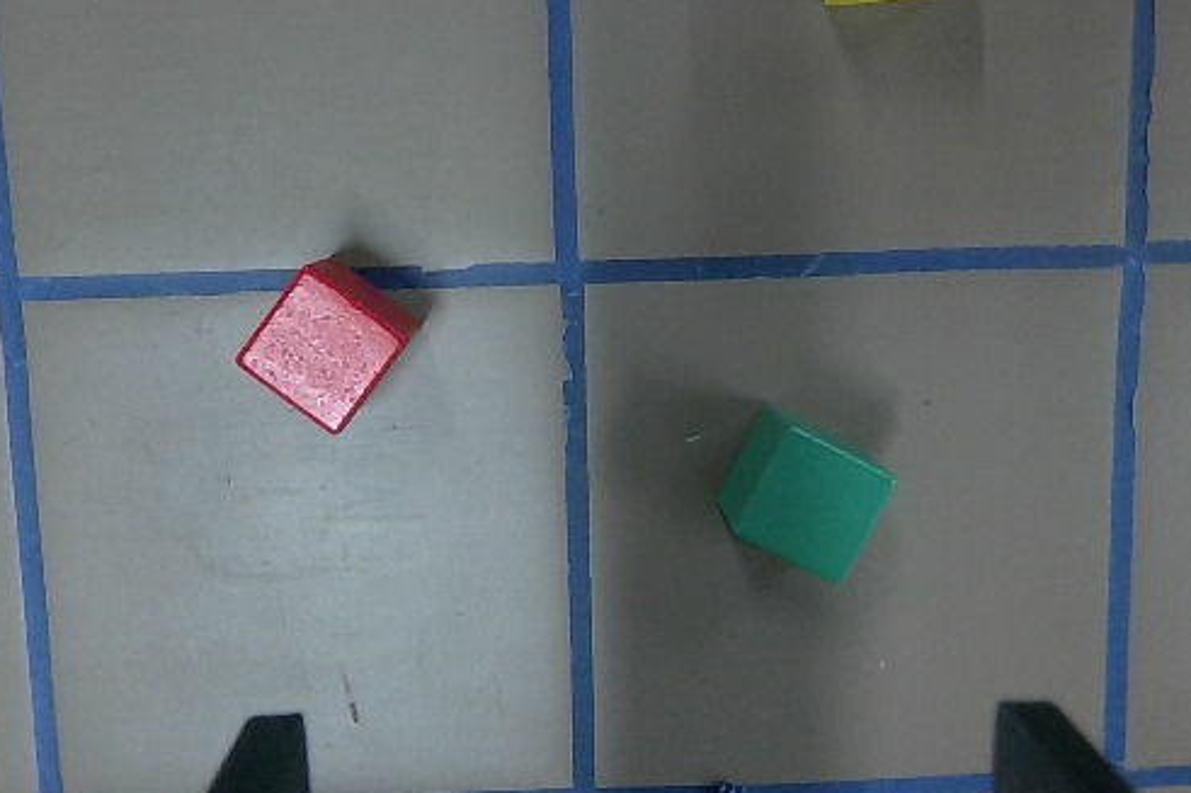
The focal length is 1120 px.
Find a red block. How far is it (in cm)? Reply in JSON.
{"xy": [335, 331], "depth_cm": 42.6}
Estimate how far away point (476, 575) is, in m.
0.492
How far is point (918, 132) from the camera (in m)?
0.471
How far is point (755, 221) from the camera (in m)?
0.475
